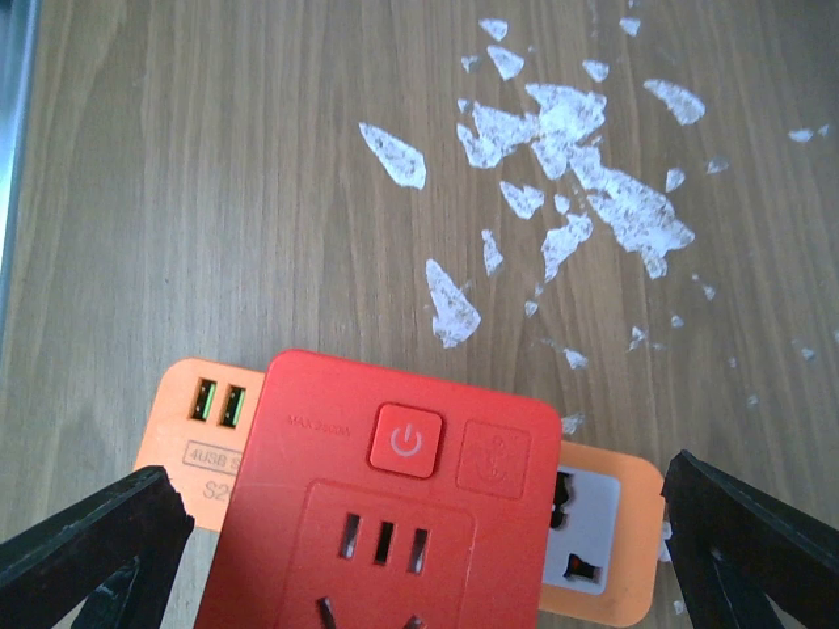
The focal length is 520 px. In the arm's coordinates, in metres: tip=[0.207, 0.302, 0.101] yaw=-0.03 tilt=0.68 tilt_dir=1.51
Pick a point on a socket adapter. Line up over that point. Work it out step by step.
Socket adapter: pixel (392, 524)
Spot straight below the gripper: (424, 492)
Error right in the image ≈ -0.006 m
Error up in the image ≈ -0.006 m
Image right, in the arm's axes = (cos(yaw), sin(yaw)) = (cos(-0.03), sin(-0.03)) = (1.000, -0.030)
Image up, in the arm's axes = (-sin(yaw), cos(yaw)) = (0.030, 1.000)
Move = error right × image right + error up × image up = -0.006 × (1.000, -0.030) + (-0.006) × (0.030, 1.000) = (-0.006, -0.006) m
New position = tip + move = (0.207, 0.302) + (-0.006, -0.006) = (0.201, 0.296) m
Distance to move = √((-0.006)² + (-0.006)²) = 0.008 m
Lined up to begin with (within 0.02 m)? 0.008 < 0.02, so yes
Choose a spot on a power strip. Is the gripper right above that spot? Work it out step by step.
Power strip: pixel (171, 419)
Spot straight below the gripper: (424, 492)
Error right in the image ≈ -0.075 m
Error up in the image ≈ 0.015 m
Image right, in the arm's axes = (cos(yaw), sin(yaw)) = (cos(-0.03), sin(-0.03)) = (1.000, -0.030)
Image up, in the arm's axes = (-sin(yaw), cos(yaw)) = (0.030, 1.000)
Move = error right × image right + error up × image up = -0.075 × (1.000, -0.030) + 0.015 × (0.030, 1.000) = (-0.075, 0.017) m
New position = tip + move = (0.207, 0.302) + (-0.075, 0.017) = (0.132, 0.319) m
Distance to move = √((-0.075)² + 0.017²) = 0.077 m
Lined up (within 0.02 m)? 0.077 ≥ 0.02, so no
